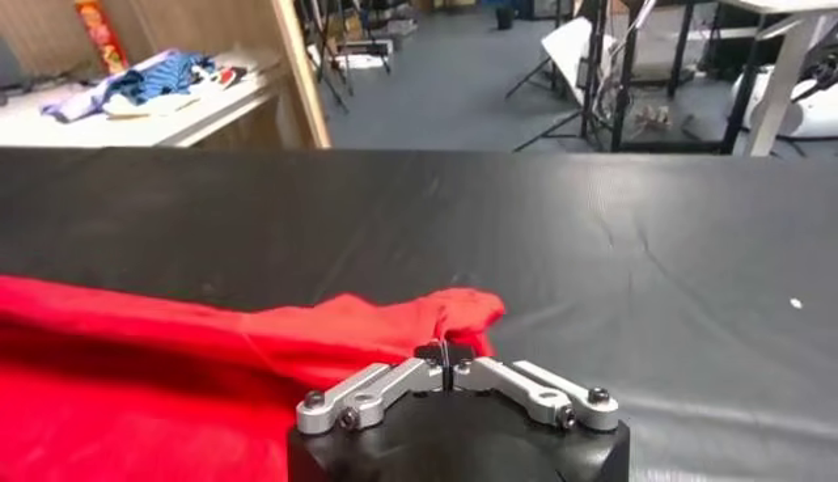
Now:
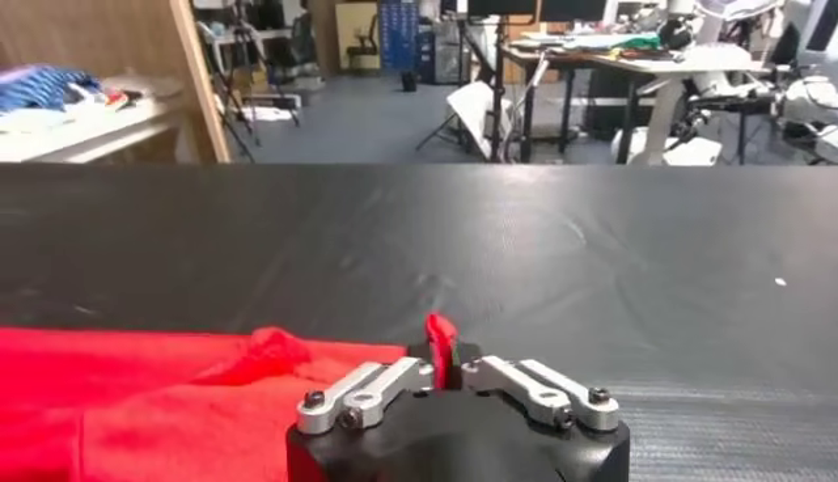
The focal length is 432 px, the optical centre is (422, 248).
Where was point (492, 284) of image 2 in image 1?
[517, 286]
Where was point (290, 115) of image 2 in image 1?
[381, 62]
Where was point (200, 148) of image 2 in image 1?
[297, 114]
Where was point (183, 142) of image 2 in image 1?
[282, 108]
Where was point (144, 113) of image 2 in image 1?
[250, 87]
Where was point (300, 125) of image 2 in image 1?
[391, 72]
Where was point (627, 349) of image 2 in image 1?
[618, 357]
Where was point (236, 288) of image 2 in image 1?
[314, 275]
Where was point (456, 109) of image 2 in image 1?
[550, 53]
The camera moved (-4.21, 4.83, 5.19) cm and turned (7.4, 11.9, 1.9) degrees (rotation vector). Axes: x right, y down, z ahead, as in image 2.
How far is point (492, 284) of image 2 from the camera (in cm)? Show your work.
Same point in image 1: (517, 286)
Lens distortion: small
Corrected for the turn = (517, 286) rotated by (-7.4, -11.9, -1.9) degrees = (429, 340)
Shift in x = 429 - 492 = -63 px
Pixels from centre = 429 - 422 = 7 px
Depth = (focal length × move right - pixels from centre × move ahead) / shift = (432 × (-4.21) - 7 × 5.19) / (-63) = (-1818.72 - 36.33) / (-63) = -1855.05 / (-63) = 29.4 cm
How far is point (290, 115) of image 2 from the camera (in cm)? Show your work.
Same point in image 1: (381, 62)
Lens distortion: small
Corrected for the turn = (381, 62) rotated by (-7.4, -11.9, -1.9) degrees = (286, 122)
Shift in y = 122 - 115 = 7 px, too small to triangulate
Depth ≈ 429.0 cm
